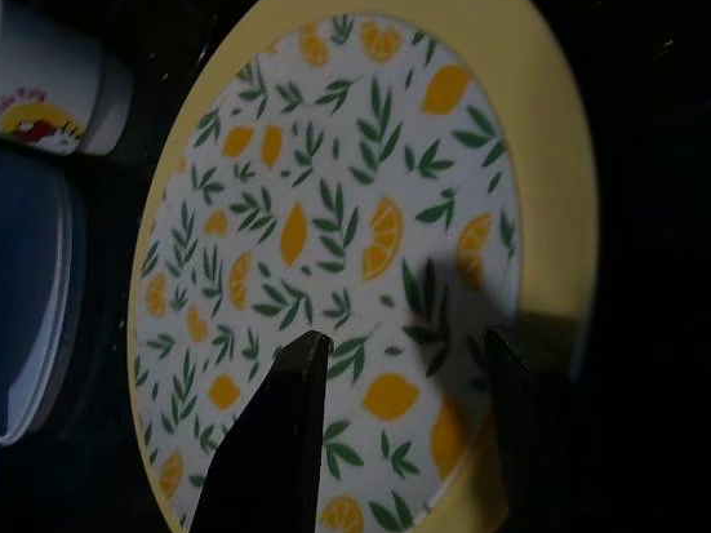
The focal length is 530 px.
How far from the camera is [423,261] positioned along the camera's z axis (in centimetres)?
13.8

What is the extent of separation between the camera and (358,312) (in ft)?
0.506

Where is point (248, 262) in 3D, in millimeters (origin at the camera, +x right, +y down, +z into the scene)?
(-41, -2, 201)

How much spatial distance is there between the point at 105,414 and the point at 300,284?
21.7cm

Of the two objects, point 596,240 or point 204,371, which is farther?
point 204,371

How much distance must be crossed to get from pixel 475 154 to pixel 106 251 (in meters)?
0.301

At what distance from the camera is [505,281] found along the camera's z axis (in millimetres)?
115

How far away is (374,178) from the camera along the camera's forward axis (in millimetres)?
158

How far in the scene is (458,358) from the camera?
0.123m

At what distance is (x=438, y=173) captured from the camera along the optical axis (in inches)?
5.47

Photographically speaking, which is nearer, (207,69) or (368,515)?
(368,515)

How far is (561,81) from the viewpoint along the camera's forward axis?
4.22 inches

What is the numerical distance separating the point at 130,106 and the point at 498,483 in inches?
13.20

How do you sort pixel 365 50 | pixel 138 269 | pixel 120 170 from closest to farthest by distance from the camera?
pixel 365 50 < pixel 138 269 < pixel 120 170

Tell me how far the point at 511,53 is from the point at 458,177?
3.1 cm

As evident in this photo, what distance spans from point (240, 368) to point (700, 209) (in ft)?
0.494

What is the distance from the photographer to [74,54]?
31.9cm

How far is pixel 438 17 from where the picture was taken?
0.455 ft

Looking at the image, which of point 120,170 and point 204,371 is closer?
point 204,371

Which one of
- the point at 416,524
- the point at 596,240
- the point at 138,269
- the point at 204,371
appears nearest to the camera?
the point at 596,240

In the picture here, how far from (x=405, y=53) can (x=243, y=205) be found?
92 mm

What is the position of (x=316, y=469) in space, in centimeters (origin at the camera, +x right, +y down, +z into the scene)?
(-0.7, 3.6, 9.1)

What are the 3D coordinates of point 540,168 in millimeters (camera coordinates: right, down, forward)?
(39, -21, 110)
